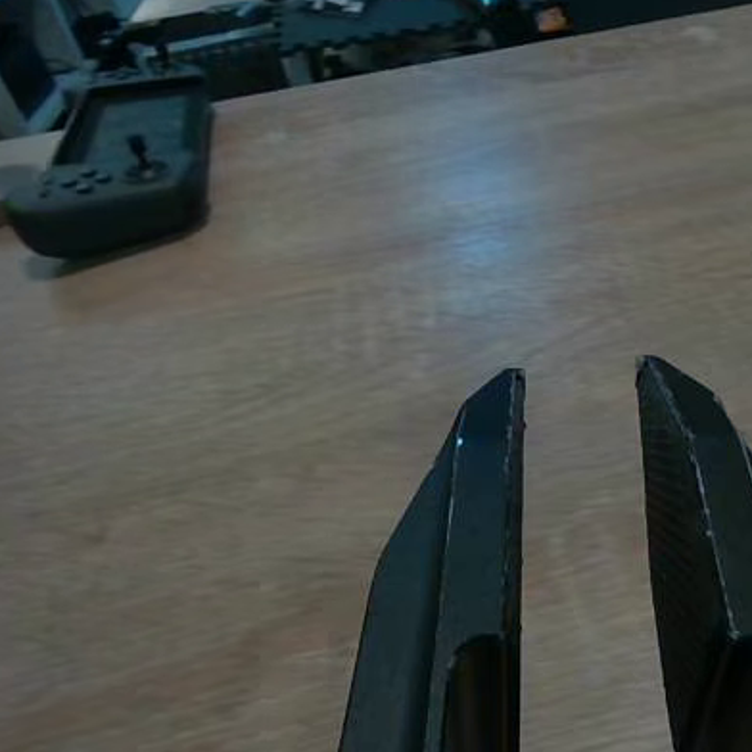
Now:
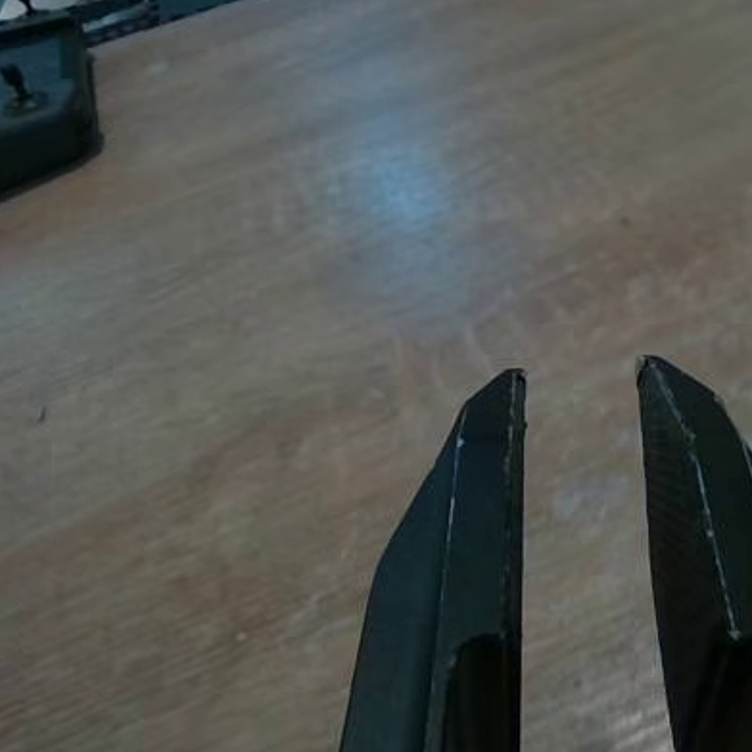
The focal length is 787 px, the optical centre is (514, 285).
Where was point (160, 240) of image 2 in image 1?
[248, 343]
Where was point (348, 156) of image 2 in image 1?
[449, 282]
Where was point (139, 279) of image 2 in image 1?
[221, 385]
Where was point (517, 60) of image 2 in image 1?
[635, 200]
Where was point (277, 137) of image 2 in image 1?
[380, 243]
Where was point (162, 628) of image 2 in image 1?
out of view
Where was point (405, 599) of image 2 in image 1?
on the gripper
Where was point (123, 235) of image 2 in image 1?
[214, 327]
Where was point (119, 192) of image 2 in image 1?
[217, 276]
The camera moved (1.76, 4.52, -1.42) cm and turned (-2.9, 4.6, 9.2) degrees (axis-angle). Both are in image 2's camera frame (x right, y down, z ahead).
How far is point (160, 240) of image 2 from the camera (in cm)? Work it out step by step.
Same point in image 1: (248, 343)
Lens distortion: small
With the camera's turn undone = (248, 343) rotated by (2.9, -4.6, -9.2) degrees = (187, 352)
Parallax in y = 352 - 240 = 112 px
Pixels from centre = 352 - 285 = 67 px
Depth = (focal length · move down - pixels from centre · move ahead) / parallax = (787 · 4.52 - 67 · (-1.42)) / 112 = (3557.24 - (-95.14)) / 112 = 3652.38 / 112 = 32.6 cm
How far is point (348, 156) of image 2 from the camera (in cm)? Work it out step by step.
Same point in image 1: (449, 282)
Lens distortion: small
With the camera's turn undone = (449, 282) rotated by (2.9, -4.6, -9.2) degrees = (382, 258)
Parallax in y = 258 - 156 = 102 px
Pixels from centre = 258 - 285 = -27 px
Depth = (focal length · move down - pixels from centre · move ahead) / parallax = (787 · 4.52 - (-27) · (-1.42)) / 102 = (3557.24 - 38.34) / 102 = 3518.9 / 102 = 34.5 cm
